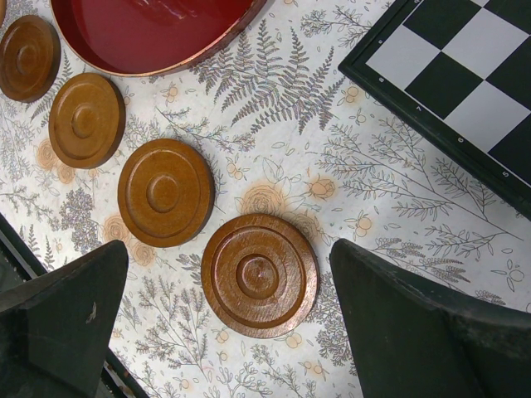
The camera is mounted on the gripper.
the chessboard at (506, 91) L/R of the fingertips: right
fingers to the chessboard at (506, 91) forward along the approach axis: 0.127 m
